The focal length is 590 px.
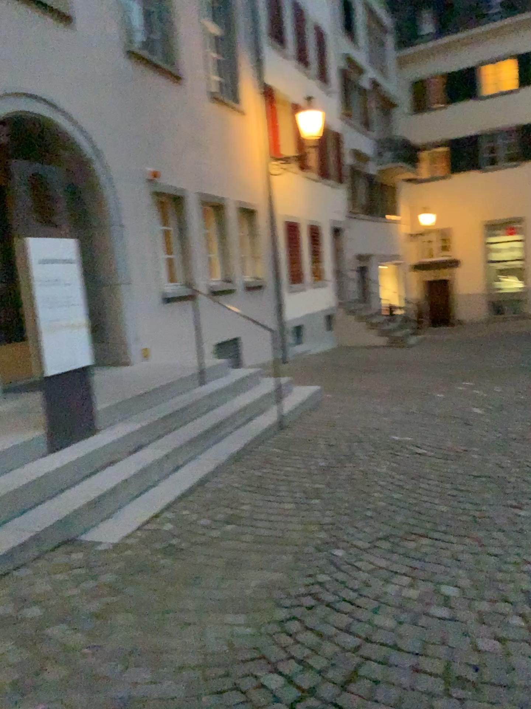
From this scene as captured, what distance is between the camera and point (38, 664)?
2.22 meters

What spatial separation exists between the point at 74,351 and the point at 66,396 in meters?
0.32

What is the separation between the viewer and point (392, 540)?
3324mm

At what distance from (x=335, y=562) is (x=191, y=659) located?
1.03 meters

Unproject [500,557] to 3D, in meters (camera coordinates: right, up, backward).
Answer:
(1.24, -1.10, -3.09)

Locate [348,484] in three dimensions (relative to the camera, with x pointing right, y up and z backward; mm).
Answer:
(608, -995, -4254)

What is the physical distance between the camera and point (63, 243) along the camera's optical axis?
4293 millimetres

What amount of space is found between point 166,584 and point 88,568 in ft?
1.54

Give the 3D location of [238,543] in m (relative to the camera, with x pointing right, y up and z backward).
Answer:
(-0.15, -1.11, -3.34)

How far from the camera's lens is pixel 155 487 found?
415cm

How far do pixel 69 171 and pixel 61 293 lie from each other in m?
0.97

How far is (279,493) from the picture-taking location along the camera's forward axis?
13.6ft

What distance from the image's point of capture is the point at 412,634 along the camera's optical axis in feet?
7.89

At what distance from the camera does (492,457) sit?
186 inches

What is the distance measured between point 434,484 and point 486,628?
1.79 meters

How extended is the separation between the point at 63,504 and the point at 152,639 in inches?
55.7

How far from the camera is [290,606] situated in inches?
104

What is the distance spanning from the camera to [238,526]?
3574 millimetres
